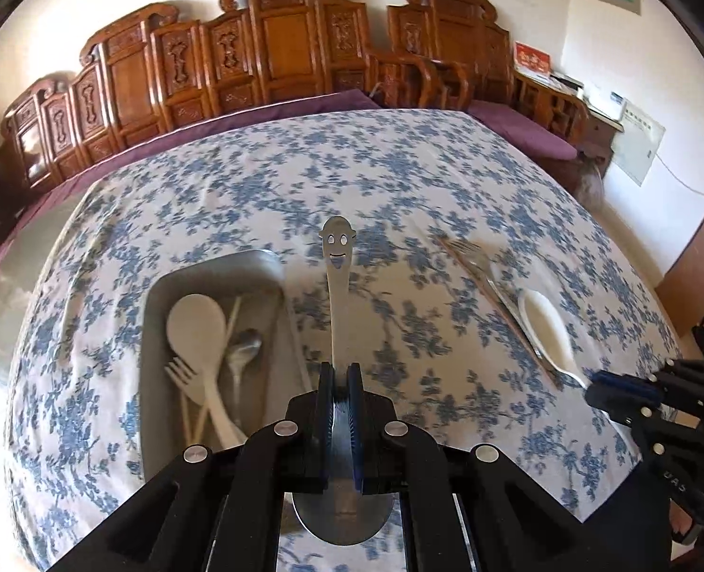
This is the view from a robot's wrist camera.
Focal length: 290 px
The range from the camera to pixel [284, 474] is 6 centimeters.
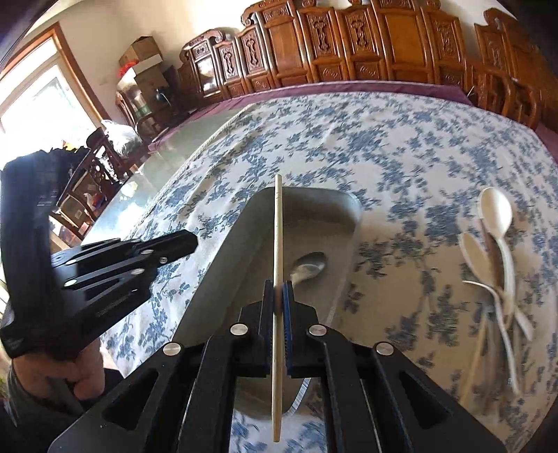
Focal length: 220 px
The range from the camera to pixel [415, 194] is 23 centimeters.
